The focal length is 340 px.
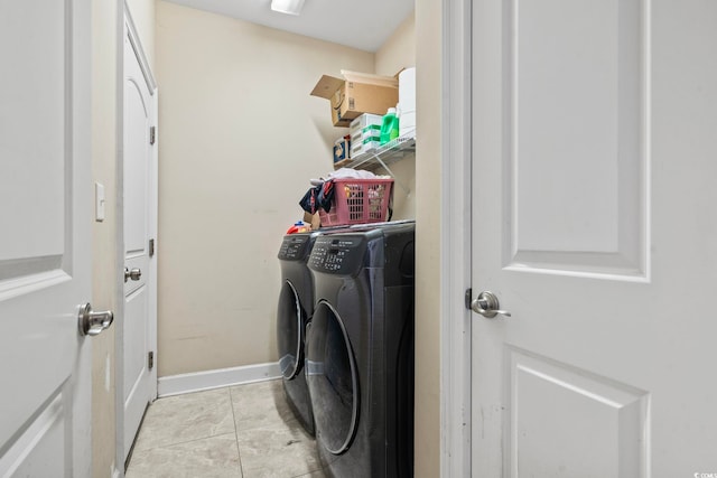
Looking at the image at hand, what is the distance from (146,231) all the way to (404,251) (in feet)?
5.69

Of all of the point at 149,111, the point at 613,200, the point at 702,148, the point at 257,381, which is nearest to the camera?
the point at 702,148

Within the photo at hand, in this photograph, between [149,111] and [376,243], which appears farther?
[149,111]

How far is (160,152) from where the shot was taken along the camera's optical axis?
230cm

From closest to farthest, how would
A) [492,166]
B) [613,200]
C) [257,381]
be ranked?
[613,200]
[492,166]
[257,381]

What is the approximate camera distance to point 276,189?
2.62m

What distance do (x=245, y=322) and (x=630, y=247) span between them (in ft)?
7.87

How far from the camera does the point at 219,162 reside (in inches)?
96.9

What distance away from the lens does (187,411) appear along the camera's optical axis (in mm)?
2062

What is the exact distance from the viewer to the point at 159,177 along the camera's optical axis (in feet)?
7.52

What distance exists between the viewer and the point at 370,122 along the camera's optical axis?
2250 millimetres

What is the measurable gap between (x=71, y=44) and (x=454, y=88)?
2.91 feet

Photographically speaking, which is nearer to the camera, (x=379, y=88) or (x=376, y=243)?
(x=376, y=243)

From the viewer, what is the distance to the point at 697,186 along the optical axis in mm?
527

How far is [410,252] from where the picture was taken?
1.18 meters

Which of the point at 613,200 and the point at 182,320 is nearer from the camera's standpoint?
the point at 613,200

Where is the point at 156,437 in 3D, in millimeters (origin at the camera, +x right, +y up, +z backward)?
(-1082, -1061, -1795)

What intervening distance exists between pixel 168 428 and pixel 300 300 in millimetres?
1056

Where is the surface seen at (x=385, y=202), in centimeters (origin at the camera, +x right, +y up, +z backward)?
(17, 23, -205)

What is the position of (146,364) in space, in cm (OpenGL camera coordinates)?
(-131, -78, -208)

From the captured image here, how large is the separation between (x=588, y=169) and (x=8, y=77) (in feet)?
3.14

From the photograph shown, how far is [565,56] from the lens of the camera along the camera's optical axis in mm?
713

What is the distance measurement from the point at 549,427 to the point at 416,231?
63 cm
